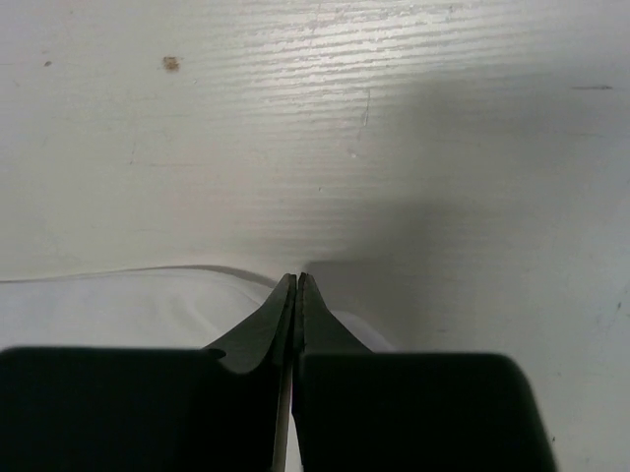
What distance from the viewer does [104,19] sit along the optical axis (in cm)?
14.3

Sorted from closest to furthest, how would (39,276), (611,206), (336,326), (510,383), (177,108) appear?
(510,383)
(336,326)
(611,206)
(177,108)
(39,276)

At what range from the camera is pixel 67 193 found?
0.569 feet

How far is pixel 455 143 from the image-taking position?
131mm

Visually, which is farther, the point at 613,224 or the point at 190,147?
the point at 190,147

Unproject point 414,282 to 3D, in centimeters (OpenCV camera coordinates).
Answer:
(3.9, 1.6, 15.1)

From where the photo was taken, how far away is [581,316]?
14.1 centimetres

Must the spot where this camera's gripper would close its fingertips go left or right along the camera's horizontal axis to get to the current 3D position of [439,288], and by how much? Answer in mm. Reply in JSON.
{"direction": "right", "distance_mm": 55}

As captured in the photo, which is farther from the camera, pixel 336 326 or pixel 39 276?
pixel 39 276

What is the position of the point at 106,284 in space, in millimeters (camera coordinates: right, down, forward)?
(-101, 21, 186)

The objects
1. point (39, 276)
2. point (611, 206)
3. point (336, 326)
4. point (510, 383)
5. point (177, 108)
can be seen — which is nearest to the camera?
point (510, 383)

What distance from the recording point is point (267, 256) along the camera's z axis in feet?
0.53

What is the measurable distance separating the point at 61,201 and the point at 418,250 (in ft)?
0.53

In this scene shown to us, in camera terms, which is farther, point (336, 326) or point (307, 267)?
point (307, 267)

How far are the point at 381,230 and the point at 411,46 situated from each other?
6.4 centimetres

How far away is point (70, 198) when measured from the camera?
0.571 feet

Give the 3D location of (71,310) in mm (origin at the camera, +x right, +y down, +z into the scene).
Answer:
(-126, 35, 197)

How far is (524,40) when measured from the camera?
0.384 feet

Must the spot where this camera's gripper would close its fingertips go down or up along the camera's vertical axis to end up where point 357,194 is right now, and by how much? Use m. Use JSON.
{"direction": "up", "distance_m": 0.034}

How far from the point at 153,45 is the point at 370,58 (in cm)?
8.1

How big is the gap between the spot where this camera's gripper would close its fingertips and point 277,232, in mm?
24

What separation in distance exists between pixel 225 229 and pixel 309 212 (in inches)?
1.47

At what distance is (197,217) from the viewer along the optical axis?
0.16 metres

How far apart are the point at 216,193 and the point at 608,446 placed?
19.2 centimetres

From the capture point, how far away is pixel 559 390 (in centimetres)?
15.3

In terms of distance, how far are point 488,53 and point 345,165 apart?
0.190 feet

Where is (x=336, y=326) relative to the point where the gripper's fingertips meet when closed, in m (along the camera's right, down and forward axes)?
(0.011, 0.004, -0.055)
